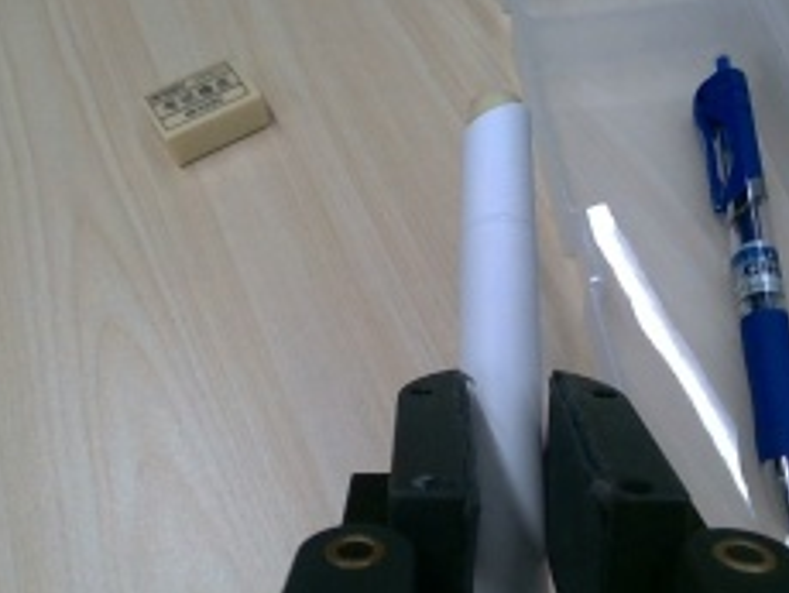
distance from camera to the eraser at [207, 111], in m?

0.223 meters

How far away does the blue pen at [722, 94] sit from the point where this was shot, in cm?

21.9 centimeters

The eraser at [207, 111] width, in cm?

3.2 centimeters

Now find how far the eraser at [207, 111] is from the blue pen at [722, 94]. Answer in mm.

153 millimeters

